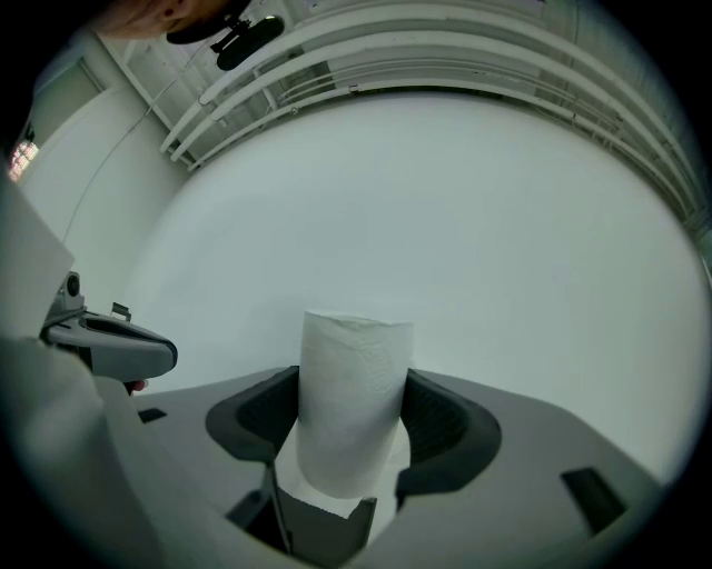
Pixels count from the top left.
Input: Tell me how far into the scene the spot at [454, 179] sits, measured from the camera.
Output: Around 243 mm
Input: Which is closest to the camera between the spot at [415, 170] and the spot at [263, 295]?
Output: The spot at [263, 295]
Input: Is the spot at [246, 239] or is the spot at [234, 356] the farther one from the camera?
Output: The spot at [246, 239]
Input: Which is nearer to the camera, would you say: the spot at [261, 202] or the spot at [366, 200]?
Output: The spot at [366, 200]
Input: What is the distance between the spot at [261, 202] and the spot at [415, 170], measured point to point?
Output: Around 320 mm
